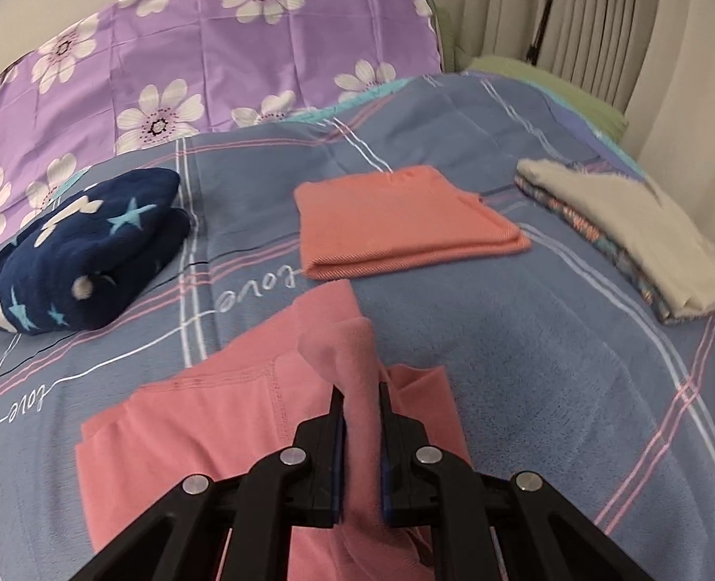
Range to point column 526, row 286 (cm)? 23.5 cm
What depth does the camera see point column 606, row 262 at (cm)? 25.3 cm
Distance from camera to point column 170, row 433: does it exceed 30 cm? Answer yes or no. no
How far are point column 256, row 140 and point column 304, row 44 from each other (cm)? 45.5 cm
